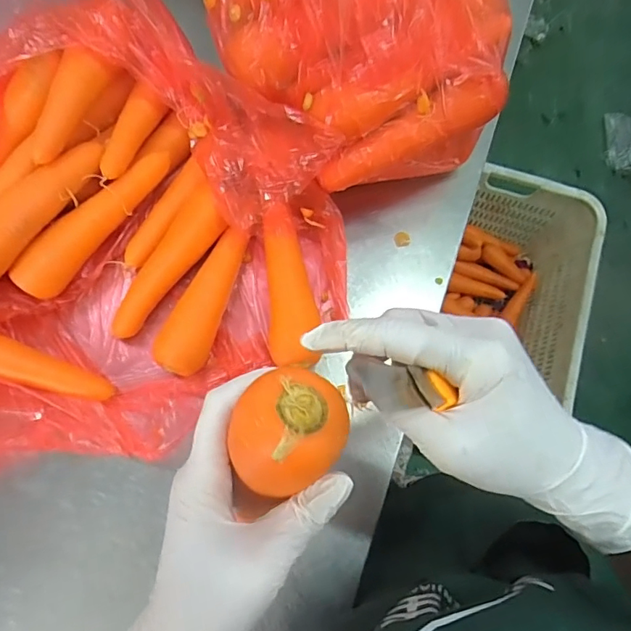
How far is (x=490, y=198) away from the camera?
1080mm

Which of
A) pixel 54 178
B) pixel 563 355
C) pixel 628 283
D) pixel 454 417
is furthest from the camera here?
pixel 628 283

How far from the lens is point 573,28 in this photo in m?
1.355

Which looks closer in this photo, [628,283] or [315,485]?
[315,485]

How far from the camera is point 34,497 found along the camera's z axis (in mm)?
437

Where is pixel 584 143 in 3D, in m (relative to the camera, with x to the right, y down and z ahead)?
(0.715, -0.457, 1.277)

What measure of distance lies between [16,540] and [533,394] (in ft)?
1.497

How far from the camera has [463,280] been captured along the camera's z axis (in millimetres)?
1211

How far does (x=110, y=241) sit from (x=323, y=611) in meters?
0.394

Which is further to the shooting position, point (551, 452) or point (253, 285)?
point (253, 285)

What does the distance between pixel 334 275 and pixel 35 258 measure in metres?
0.276

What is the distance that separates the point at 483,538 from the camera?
39.8cm

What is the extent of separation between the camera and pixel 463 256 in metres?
1.183

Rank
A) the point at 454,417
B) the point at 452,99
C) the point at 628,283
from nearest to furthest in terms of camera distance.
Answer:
the point at 454,417 < the point at 452,99 < the point at 628,283

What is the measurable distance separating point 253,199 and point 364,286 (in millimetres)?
136

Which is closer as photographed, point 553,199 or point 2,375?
point 2,375

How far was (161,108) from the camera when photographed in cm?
46.6

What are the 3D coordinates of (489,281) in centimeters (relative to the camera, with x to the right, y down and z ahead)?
(43.1, -8.6, 119.1)

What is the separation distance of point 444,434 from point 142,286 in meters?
0.342

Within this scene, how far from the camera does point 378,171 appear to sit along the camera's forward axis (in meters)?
0.412

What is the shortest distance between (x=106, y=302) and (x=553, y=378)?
892 millimetres

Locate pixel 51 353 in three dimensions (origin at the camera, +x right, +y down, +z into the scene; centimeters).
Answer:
(-25.2, 3.6, 45.8)

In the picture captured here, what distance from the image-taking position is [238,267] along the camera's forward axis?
0.474 meters
